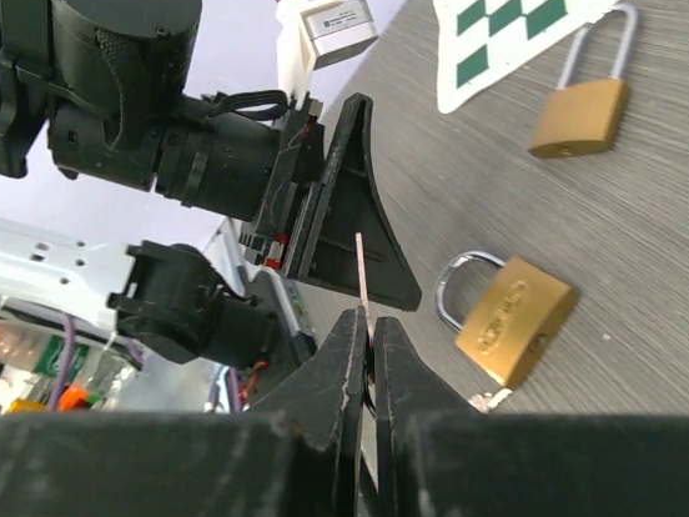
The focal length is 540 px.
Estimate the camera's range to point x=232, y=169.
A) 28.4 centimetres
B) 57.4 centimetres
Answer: A
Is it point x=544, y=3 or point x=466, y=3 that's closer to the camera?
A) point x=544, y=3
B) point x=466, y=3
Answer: A
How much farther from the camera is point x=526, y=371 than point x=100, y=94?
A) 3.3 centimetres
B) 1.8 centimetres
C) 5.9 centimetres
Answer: C
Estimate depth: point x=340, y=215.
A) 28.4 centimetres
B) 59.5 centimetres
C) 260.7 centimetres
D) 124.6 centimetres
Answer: A
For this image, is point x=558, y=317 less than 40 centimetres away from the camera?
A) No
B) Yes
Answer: B
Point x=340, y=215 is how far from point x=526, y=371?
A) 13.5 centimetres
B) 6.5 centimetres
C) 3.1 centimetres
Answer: A
